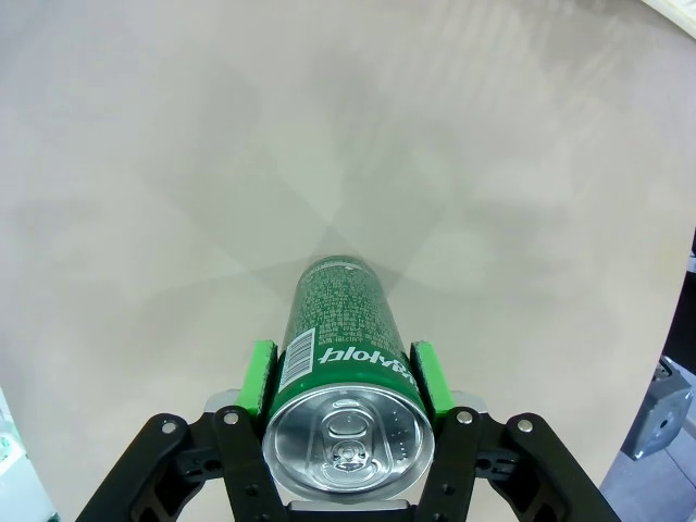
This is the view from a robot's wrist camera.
Tell me the distance between the camera and the can at 342,369. Report lengths in inches.
approx. 4.2 in
Which is the more distant of point 382,82 and point 638,330?
point 638,330
Say the depth of point 140,63. Report lengths in inches.
approx. 7.2 in
How distant is point 443,253 from the can at 342,369? Report lengths in inches.
approx. 5.4 in
the depth at point 454,362? Report lengths in inches.
approx. 9.7 in
